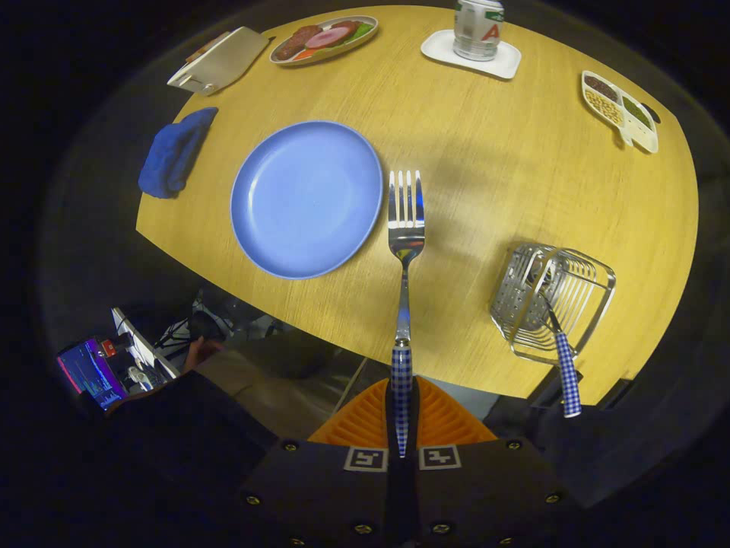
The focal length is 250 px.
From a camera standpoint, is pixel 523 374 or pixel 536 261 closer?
pixel 536 261

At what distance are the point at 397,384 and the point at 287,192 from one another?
27.1 centimetres

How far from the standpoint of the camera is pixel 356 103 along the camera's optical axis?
0.250 meters

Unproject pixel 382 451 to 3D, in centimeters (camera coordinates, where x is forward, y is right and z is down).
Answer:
(6.3, 0.3, 6.8)

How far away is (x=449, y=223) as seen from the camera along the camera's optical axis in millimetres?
250

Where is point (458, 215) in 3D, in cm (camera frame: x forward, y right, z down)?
(24.6, 9.8, -7.3)

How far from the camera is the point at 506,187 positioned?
226 millimetres

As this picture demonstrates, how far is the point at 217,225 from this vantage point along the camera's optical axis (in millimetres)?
337

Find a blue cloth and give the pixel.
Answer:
(174, 152)

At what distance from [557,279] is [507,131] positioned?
0.691 feet

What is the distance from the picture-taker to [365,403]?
4.17 inches

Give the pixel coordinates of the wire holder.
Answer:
[551,300]

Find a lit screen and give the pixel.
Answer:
[91, 373]

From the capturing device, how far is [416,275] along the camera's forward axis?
26.8cm

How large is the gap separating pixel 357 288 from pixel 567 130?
1.182 feet

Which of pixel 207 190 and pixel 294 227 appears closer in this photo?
pixel 294 227

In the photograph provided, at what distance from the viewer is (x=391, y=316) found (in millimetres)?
279

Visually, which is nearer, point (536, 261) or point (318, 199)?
point (536, 261)

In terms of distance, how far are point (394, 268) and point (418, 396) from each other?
7.19 inches

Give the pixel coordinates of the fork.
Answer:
(405,288)

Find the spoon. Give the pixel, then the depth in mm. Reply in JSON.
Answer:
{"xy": [560, 346], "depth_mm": 152}

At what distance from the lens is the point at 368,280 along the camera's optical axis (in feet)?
0.924

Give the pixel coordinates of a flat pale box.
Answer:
[219, 61]
